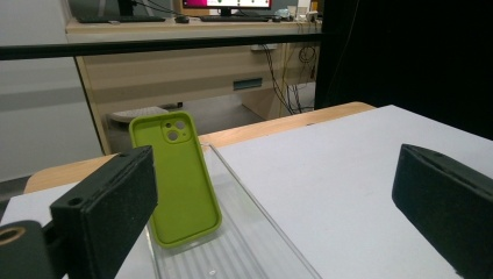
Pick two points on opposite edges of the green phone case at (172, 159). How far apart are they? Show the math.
Physical size ≈ 15.2 cm
Edges: (162, 114), (190, 240)
Apparent size = √((190 - 162)² + (240 - 114)²) = 129 px
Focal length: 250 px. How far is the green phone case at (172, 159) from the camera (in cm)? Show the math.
Distance from the camera = focal length × physical size / apparent size = 250 × 15.2 / 129 = 29.5 cm
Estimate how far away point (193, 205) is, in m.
0.29
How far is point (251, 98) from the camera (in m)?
2.17
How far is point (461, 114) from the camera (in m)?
1.02
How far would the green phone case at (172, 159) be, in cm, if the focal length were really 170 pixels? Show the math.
Distance from the camera = focal length × physical size / apparent size = 170 × 15.2 / 129 = 20.0 cm
